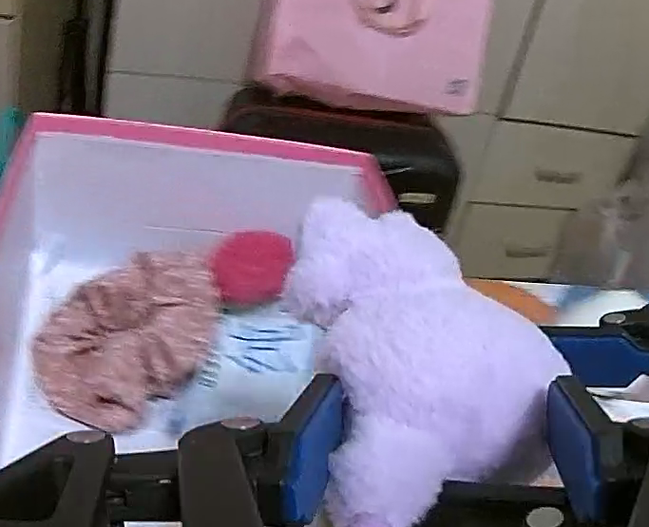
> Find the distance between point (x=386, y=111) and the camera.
1072 millimetres
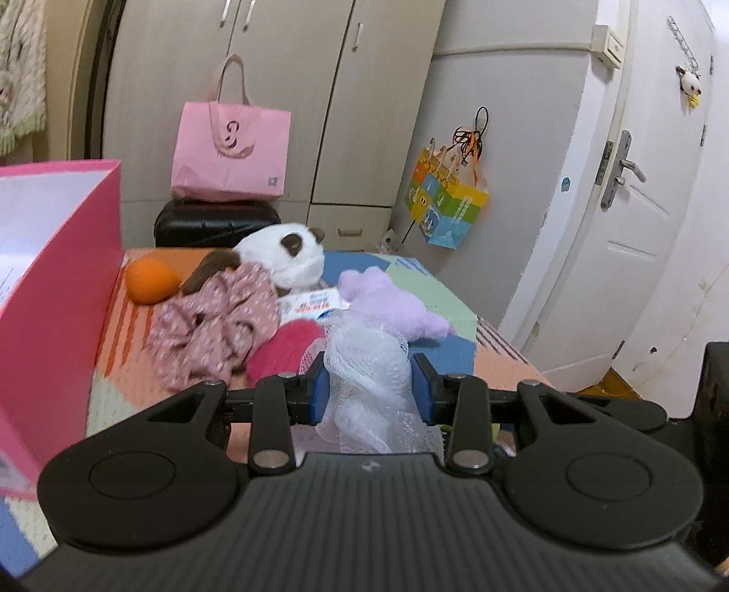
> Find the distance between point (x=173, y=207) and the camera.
796 millimetres
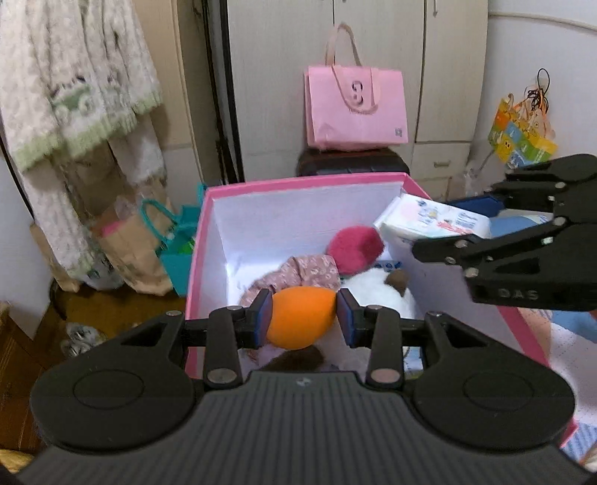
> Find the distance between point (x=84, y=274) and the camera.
596 millimetres
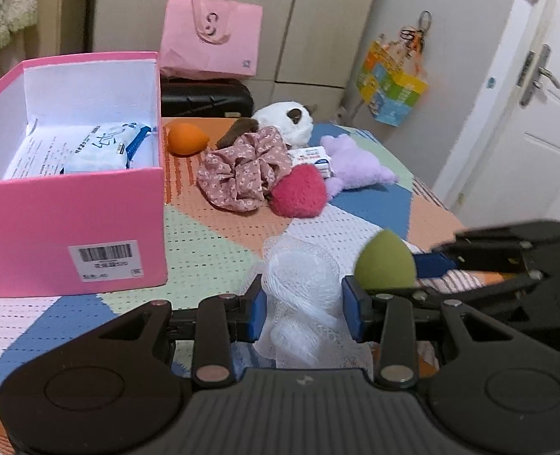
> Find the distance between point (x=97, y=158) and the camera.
291 millimetres
